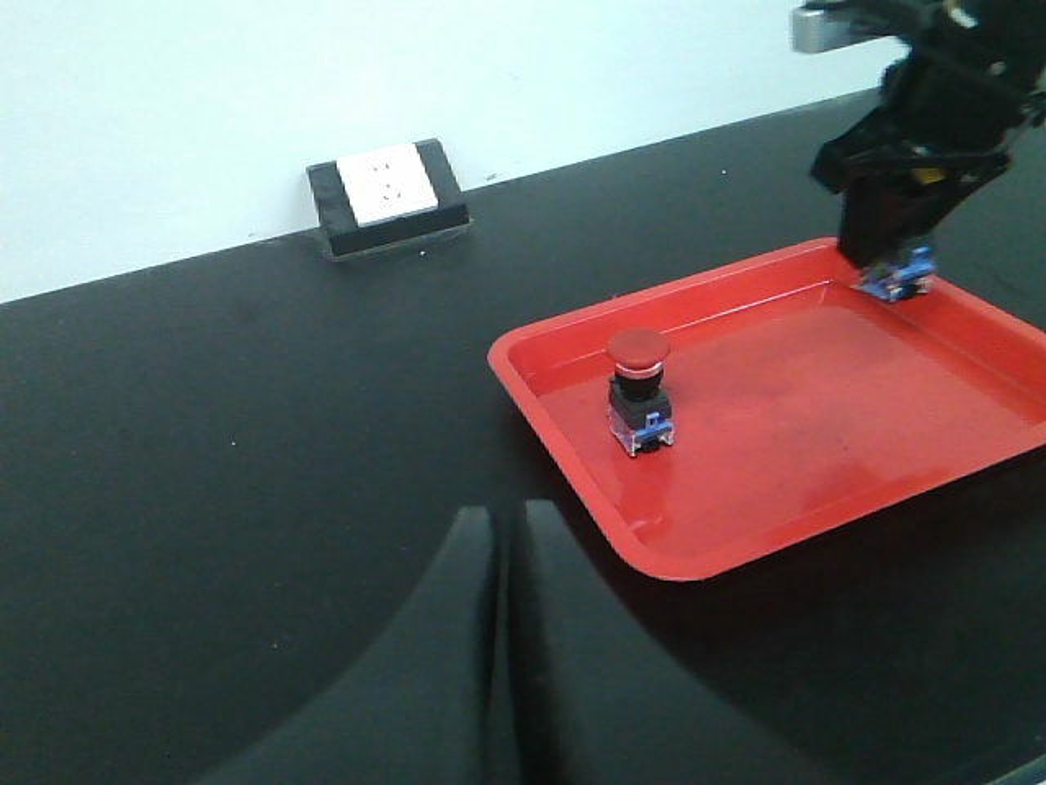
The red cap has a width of 35 mm.
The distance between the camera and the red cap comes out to 483 mm.
